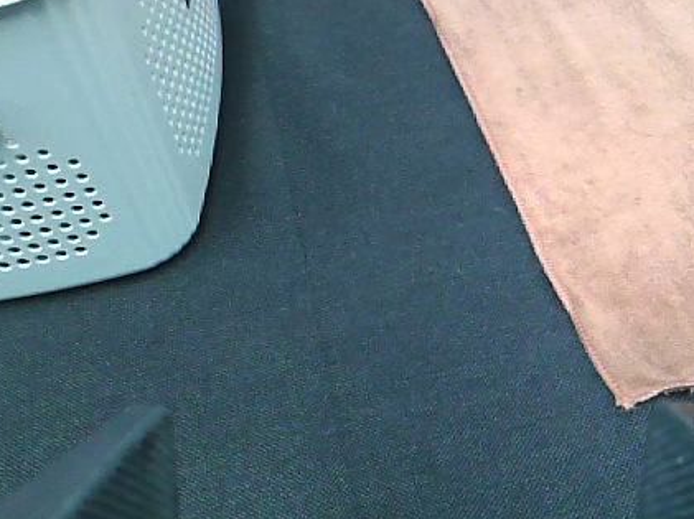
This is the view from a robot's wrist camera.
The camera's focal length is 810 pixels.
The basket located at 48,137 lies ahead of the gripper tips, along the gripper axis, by 26.3cm.
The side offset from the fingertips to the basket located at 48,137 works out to 15.8cm left.
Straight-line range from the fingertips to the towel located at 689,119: 44.1cm.
